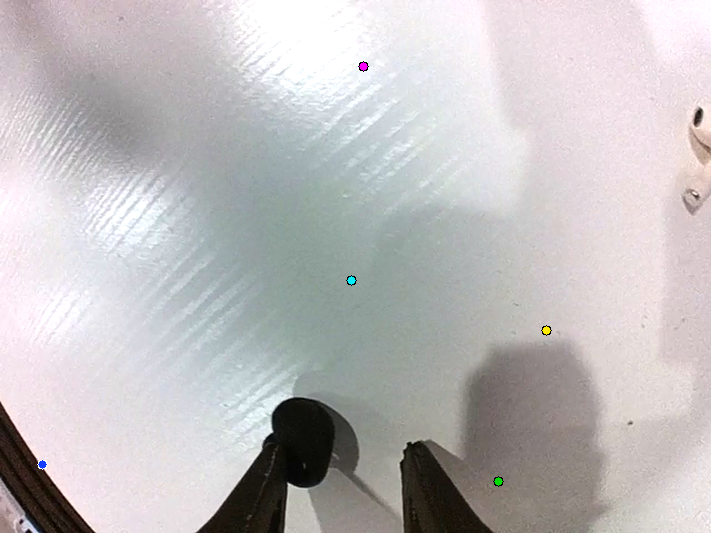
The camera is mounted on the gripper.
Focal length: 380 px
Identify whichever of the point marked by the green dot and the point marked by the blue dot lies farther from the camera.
point marked by the blue dot

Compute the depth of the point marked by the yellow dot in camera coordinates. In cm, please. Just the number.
9.0

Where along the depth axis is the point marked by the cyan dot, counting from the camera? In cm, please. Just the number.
9.7

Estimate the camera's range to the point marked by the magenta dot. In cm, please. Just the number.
8.9

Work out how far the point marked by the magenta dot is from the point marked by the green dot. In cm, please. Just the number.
12.5

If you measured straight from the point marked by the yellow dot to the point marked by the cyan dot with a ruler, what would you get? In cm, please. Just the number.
5.3

